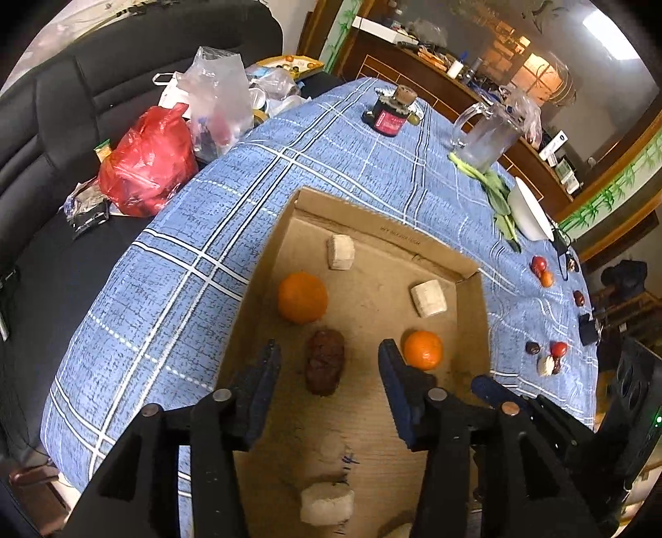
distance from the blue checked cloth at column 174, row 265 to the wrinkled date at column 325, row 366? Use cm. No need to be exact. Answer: Around 13cm
